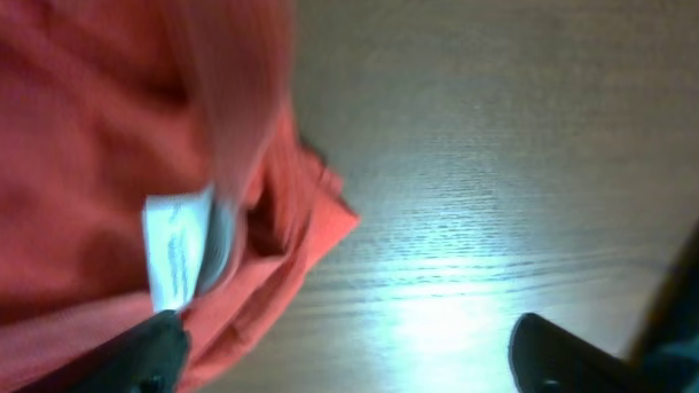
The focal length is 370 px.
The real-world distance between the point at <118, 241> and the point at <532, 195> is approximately 22.6 cm.
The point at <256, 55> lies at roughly 16.1 cm from the camera.
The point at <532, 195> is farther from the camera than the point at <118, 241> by 5.0 cm.
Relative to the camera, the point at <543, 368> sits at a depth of 8.0 cm.
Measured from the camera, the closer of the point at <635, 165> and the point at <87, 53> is the point at <87, 53>.
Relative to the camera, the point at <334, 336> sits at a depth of 22.5 cm.
